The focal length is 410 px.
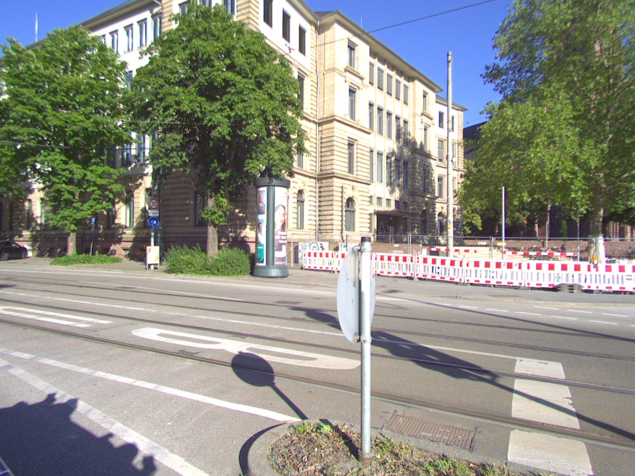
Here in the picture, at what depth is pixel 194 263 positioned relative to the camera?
19478 millimetres

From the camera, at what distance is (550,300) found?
12.0 meters

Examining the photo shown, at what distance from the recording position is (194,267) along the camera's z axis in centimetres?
1925

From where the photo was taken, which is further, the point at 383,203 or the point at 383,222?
the point at 383,222

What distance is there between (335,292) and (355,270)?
7.10 m

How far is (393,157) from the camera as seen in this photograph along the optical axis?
41.6 metres

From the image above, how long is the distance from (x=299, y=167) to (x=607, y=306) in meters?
24.5

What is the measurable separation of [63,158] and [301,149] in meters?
14.6

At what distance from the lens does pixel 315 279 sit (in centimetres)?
1812

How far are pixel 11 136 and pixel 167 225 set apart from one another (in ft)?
34.1

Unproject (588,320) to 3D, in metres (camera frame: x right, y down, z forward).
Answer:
(5.50, 1.63, 8.70)

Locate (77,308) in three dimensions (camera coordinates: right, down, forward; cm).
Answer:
(-538, 153, 889)

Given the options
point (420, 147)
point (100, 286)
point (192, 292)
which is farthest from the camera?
point (420, 147)

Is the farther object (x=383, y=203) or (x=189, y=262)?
(x=383, y=203)

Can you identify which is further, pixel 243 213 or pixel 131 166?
pixel 131 166

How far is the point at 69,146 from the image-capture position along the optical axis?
25067 millimetres

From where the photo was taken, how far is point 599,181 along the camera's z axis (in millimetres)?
29321

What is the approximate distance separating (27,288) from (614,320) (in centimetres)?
1623

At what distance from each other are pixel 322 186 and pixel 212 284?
18899 millimetres

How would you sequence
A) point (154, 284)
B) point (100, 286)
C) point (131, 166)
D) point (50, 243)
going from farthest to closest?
point (50, 243) → point (131, 166) → point (154, 284) → point (100, 286)

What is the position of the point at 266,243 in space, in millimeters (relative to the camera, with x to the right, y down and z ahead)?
(-2272, 226, 17968)

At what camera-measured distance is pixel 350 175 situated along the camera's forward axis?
35023mm

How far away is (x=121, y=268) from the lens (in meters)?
23.9
